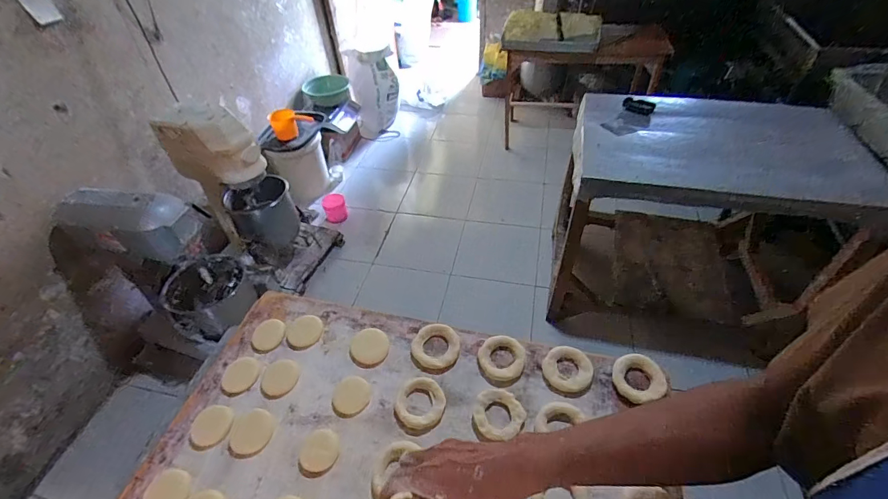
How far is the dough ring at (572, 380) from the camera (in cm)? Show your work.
Endpoints: (541, 369), (593, 369)
True span ≈ 6.8 cm
Span in the image = 593 − 541 = 52 px
Focal length ≈ 400 px
Distance = focal length × true span ÷ span in the image = 400 × 6.8 ÷ 52 = 52.3 cm
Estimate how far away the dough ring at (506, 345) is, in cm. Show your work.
Endpoints: (477, 359), (526, 359)
True span ≈ 6.6 cm
Span in the image = 526 − 477 = 49 px
Distance = focal length × true span ÷ span in the image = 400 × 6.6 ÷ 49 = 53.9 cm
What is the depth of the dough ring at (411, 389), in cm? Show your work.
Endpoints: (419, 376), (419, 434)
True span ≈ 7.3 cm
Span in the image = 434 − 376 = 58 px
Distance = focal length × true span ÷ span in the image = 400 × 7.3 ÷ 58 = 50.3 cm
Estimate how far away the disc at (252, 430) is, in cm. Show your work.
Endpoints: (252, 409), (252, 456)
True span ≈ 5.7 cm
Span in the image = 456 − 409 = 47 px
Distance = focal length × true span ÷ span in the image = 400 × 5.7 ÷ 47 = 48.5 cm
